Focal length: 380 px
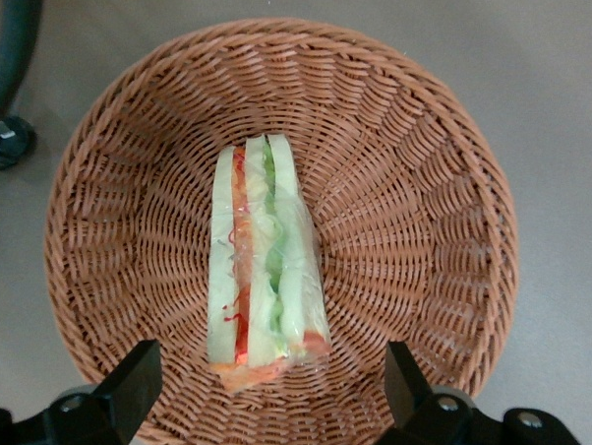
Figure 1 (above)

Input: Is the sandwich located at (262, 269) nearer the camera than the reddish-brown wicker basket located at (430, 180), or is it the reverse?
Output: The sandwich.
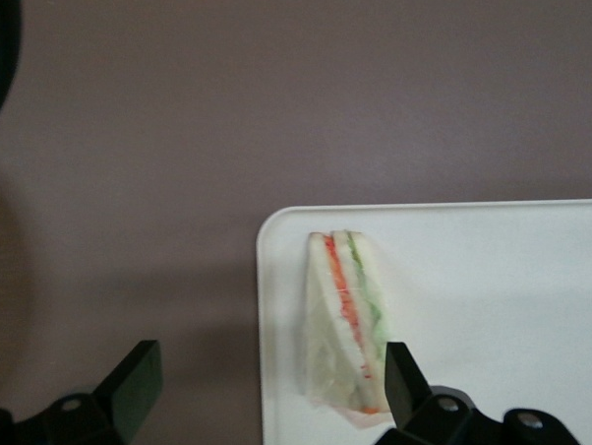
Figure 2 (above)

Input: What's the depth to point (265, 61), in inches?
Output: 13.2 inches.
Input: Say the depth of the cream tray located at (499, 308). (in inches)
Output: 13.2 inches.
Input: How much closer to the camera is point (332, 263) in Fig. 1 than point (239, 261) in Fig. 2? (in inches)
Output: 2.9 inches.
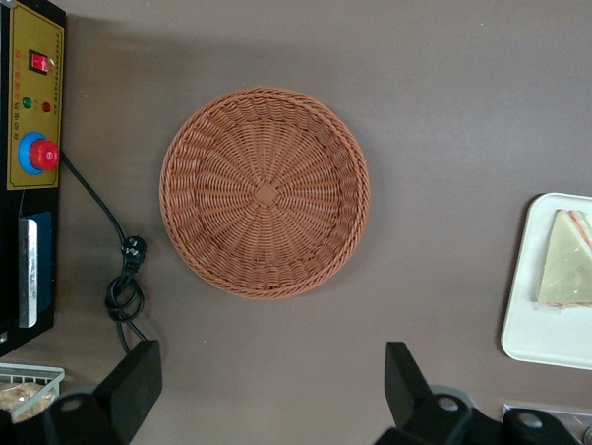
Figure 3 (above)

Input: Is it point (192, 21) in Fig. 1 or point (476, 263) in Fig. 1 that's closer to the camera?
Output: Point (476, 263) in Fig. 1.
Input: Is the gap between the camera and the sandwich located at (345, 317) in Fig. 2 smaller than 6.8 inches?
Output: No.
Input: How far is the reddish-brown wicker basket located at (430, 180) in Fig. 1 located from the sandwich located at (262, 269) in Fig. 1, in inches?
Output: 5.1 inches.
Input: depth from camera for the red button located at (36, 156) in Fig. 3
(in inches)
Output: 20.2 inches.
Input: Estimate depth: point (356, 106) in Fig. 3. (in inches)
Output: 22.0 inches.
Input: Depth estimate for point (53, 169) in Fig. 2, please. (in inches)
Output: 13.5 inches.
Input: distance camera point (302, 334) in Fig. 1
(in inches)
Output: 6.4 inches.
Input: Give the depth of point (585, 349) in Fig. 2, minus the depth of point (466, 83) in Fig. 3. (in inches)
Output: -8.2 inches.
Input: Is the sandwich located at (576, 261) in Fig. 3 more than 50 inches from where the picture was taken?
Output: No.
